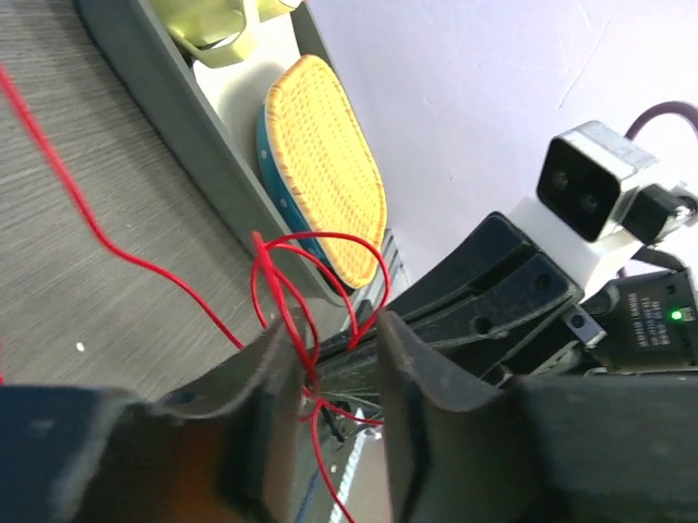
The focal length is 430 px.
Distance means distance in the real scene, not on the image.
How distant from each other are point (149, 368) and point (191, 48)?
0.206 metres

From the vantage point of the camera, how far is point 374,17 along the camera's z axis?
1.996 feet

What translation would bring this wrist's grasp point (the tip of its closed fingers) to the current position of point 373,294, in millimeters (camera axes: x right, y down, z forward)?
(39, 28, 499)

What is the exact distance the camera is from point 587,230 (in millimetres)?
196

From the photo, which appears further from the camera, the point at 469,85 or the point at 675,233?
the point at 469,85

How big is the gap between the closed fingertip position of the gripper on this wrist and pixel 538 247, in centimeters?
11.1

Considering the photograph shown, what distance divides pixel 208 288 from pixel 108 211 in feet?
0.311

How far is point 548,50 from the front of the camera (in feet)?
1.880

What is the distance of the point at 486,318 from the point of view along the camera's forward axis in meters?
0.188

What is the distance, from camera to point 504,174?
666 millimetres

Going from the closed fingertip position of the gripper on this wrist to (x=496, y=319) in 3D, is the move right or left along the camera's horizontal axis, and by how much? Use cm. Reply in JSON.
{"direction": "right", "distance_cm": 6.7}

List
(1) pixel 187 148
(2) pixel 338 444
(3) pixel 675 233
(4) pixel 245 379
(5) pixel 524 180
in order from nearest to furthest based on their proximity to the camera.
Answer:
(4) pixel 245 379 < (3) pixel 675 233 < (1) pixel 187 148 < (2) pixel 338 444 < (5) pixel 524 180

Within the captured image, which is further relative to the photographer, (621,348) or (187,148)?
(187,148)

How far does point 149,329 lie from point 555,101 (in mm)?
595

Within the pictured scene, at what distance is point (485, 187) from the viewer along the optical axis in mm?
682

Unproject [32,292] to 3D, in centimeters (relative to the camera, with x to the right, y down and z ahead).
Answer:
(-16.1, 1.5, 21.4)

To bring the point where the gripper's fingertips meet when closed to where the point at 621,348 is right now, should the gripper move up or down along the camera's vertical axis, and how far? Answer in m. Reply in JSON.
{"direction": "down", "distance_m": 0.028}

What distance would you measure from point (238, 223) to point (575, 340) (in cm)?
25.6

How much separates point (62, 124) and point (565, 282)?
27.9 cm

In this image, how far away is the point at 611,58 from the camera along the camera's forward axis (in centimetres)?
55.7

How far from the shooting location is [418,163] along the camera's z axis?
2.268 feet

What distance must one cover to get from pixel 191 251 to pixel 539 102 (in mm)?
529

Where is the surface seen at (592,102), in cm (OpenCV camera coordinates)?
(33.6, -22.3, 58.6)

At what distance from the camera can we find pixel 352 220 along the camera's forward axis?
1.465 feet

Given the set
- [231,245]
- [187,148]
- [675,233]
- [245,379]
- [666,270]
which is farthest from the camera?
[231,245]

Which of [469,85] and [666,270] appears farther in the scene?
[469,85]

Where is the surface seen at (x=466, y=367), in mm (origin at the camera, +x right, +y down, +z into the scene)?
(55, 50, 204)
